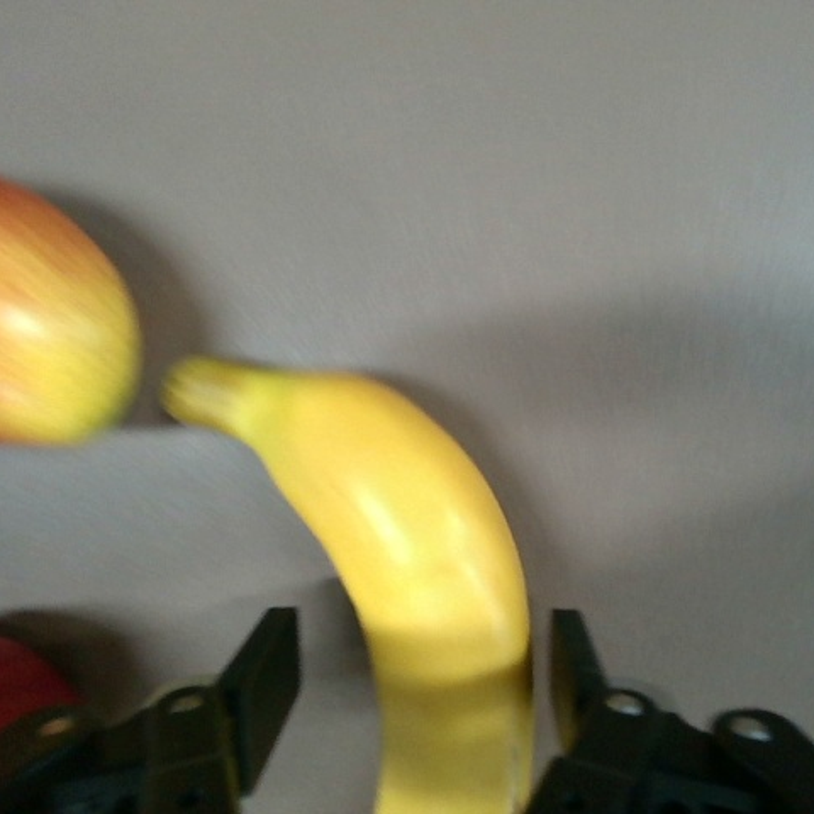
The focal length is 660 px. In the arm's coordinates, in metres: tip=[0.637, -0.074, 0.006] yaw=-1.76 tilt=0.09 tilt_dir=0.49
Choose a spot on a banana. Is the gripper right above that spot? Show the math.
Banana: at (416, 551)
Where the gripper would land: (421, 662)
Error right in the image ≈ 0.004 m
Error up in the image ≈ 0.034 m
Image right, in the arm's axes = (cos(yaw), sin(yaw)) = (cos(-1.76), sin(-1.76)) = (-0.188, -0.982)
Image up, in the arm's axes = (-sin(yaw), cos(yaw)) = (0.982, -0.188)
Move = error right · image right + error up · image up = 0.004 · (-0.188, -0.982) + 0.034 · (0.982, -0.188) = (0.033, -0.010) m
New position = tip + move = (0.637, -0.074) + (0.033, -0.010) = (0.670, -0.084) m
Distance to move = √(0.033² + (-0.010)²) = 0.034 m
Lined up (within 0.02 m)? 0.034 ≥ 0.02, so no
